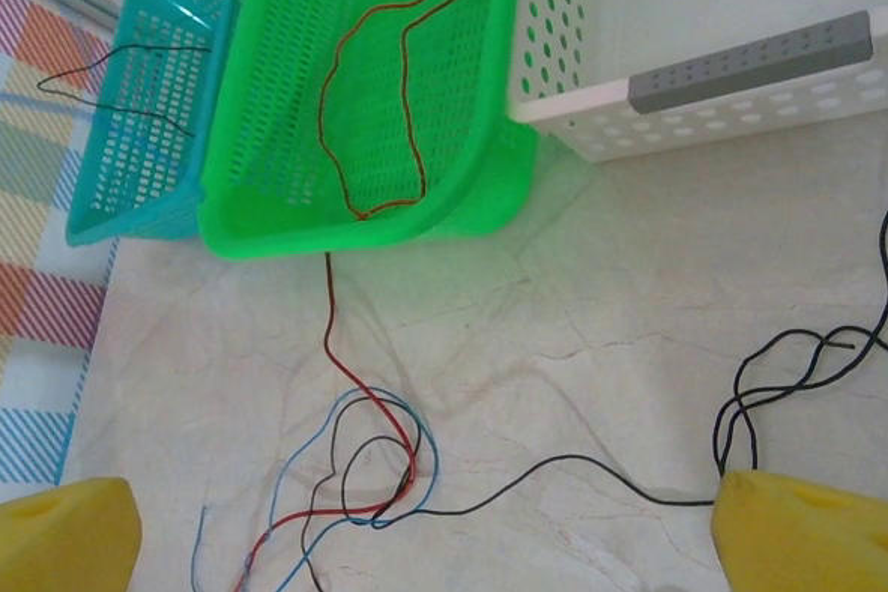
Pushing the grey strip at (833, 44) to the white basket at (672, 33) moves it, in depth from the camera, farther
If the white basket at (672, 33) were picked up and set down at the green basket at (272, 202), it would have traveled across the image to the left.
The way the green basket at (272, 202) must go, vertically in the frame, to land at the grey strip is up.
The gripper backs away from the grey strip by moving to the left.
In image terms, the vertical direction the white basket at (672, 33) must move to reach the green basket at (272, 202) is down.
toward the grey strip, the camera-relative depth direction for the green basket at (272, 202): closer
